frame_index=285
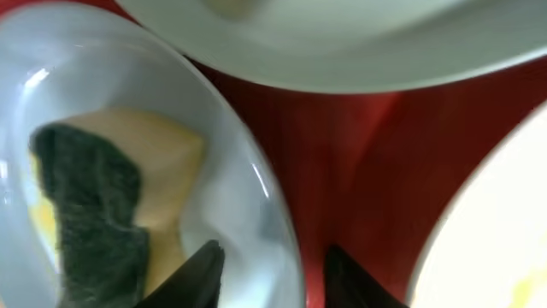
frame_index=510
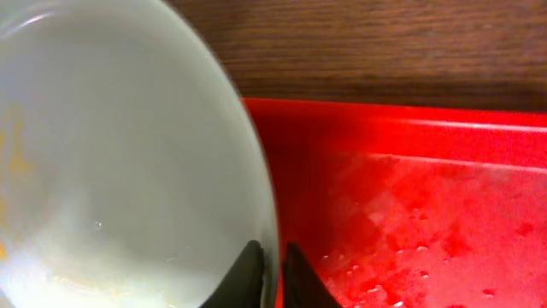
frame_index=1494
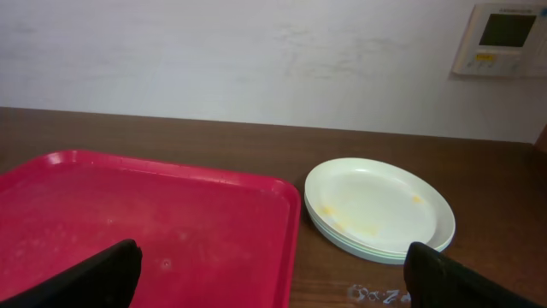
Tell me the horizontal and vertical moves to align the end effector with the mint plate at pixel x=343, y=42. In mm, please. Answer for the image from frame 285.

Right: 21 mm, up: 67 mm

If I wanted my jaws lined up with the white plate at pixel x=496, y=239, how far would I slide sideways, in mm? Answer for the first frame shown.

Right: 61 mm

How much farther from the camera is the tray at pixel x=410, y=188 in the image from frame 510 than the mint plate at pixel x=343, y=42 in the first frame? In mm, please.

21 mm

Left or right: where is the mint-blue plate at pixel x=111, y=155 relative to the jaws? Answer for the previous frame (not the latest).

Left

